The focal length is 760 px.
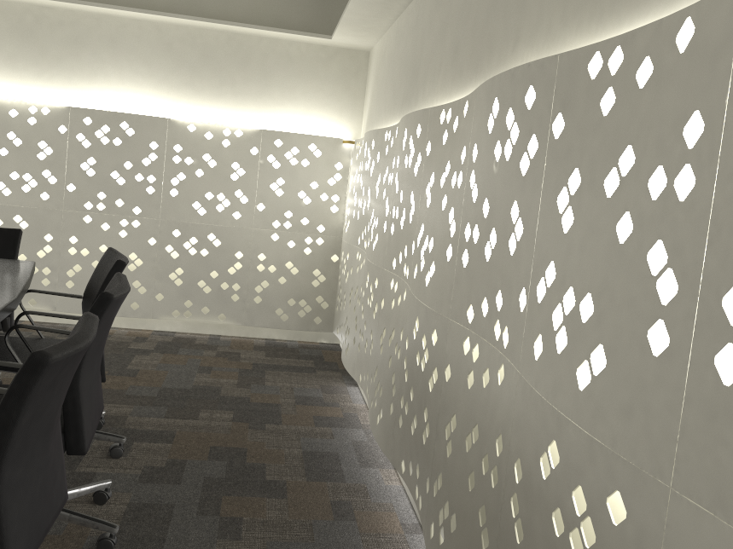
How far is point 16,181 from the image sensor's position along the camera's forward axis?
4753 millimetres

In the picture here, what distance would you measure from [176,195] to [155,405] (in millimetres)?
1776

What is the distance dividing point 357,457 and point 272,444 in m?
0.36

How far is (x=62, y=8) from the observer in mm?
4795

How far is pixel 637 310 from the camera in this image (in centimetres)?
109

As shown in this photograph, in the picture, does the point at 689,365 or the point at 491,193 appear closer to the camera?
the point at 689,365

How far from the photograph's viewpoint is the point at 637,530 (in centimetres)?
104

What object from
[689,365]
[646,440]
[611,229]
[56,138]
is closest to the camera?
[689,365]

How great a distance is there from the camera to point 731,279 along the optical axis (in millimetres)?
891

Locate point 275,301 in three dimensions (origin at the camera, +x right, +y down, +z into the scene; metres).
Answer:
(-0.61, 0.18, 5.07)

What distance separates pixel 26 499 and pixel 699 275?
4.12ft

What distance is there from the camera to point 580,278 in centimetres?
129

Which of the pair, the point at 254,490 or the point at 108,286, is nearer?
the point at 108,286

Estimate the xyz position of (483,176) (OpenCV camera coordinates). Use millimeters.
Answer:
(299, -250, 1926)

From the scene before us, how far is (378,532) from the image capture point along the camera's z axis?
247 centimetres

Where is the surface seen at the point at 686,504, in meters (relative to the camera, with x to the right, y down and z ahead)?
(0.40, 0.29, 0.95)

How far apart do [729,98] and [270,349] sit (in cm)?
421

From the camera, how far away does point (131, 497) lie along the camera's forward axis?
2.54 meters

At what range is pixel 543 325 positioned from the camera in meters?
1.43

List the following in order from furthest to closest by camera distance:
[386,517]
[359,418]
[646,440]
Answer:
[359,418] → [386,517] → [646,440]

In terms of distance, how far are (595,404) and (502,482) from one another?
19.8 inches

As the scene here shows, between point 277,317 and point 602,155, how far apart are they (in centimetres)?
396

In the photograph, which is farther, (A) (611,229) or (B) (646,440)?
(A) (611,229)
